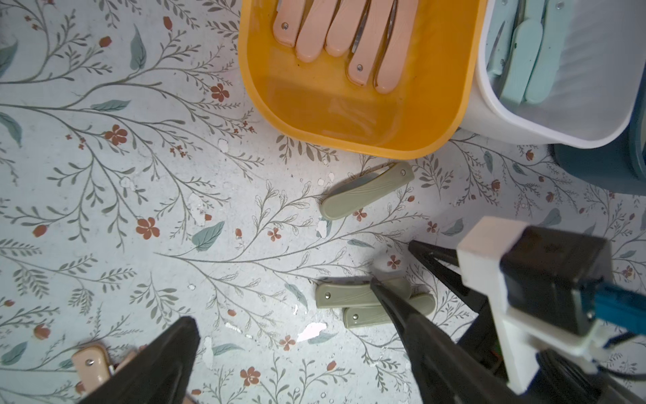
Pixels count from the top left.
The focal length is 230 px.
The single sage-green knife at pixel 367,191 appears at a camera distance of 22 cm.
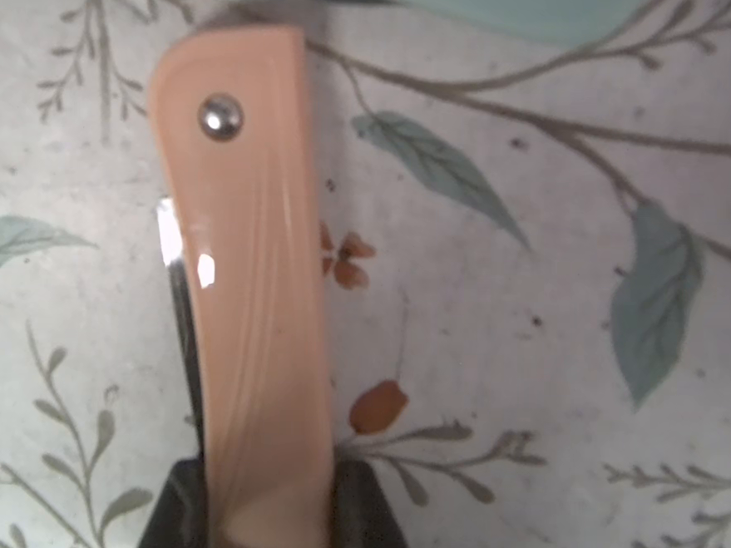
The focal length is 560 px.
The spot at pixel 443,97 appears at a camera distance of 8 cm.
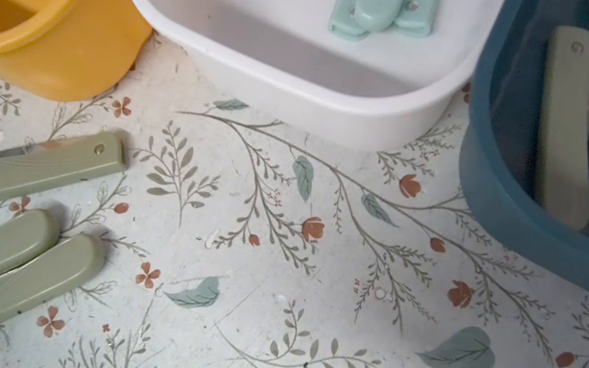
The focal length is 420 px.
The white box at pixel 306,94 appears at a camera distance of 17 cm.
